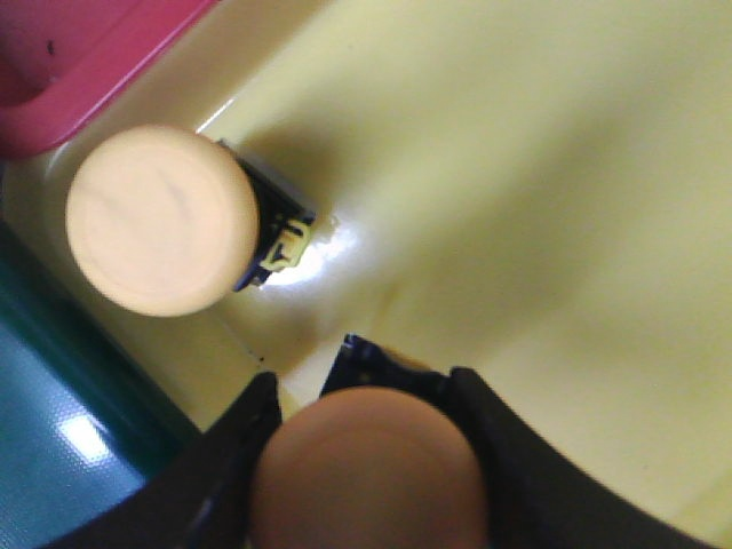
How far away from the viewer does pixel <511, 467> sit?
7.8 centimetres
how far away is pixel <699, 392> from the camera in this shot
18.8 centimetres
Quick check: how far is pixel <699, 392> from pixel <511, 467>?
14.3 centimetres
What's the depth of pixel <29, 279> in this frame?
13.3 centimetres
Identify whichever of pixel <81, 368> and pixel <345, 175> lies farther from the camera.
pixel <345, 175>
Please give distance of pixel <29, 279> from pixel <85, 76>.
6.0 centimetres
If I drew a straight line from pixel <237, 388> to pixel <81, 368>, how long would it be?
6.0 centimetres
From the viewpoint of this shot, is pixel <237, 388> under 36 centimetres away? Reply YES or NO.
YES
